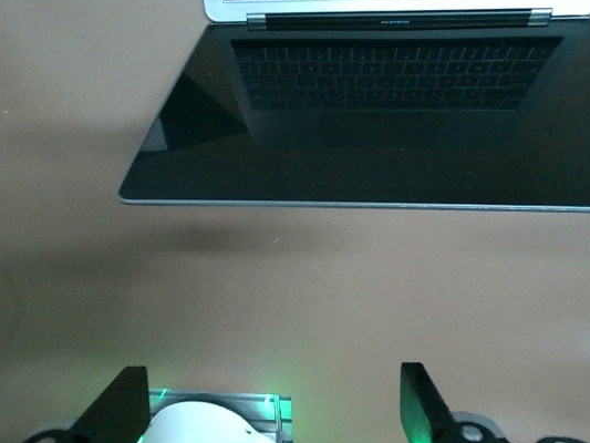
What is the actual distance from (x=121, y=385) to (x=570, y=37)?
0.358 m

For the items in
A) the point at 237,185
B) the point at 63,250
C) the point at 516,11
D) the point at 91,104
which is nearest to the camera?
the point at 237,185

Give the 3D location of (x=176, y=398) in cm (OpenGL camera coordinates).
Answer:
(-14.6, -21.8, -53.5)

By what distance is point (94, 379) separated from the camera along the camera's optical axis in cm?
53.6

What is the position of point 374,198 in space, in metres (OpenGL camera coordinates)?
(0.038, 0.011, -0.206)

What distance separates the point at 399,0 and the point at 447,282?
0.865 feet

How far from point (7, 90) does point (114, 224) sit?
154 millimetres

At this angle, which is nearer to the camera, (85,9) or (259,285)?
(85,9)

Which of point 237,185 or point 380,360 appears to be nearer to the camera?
point 237,185

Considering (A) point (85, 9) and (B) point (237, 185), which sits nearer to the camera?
(B) point (237, 185)

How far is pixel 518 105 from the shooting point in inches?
9.84

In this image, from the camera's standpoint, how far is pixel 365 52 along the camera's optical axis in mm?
309

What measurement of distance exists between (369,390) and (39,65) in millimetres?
472

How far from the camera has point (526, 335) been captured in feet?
1.451

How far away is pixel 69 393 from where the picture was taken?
1.809 ft

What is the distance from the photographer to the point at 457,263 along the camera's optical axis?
416 mm

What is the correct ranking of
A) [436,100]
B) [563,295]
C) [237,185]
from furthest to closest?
[563,295] > [436,100] > [237,185]

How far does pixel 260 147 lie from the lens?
0.237 meters

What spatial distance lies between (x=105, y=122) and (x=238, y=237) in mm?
163

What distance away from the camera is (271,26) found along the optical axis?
34.4cm

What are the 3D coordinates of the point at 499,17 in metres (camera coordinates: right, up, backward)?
(0.159, 0.158, -0.323)

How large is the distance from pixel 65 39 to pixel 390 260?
355 mm

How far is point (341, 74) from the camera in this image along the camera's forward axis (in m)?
0.289
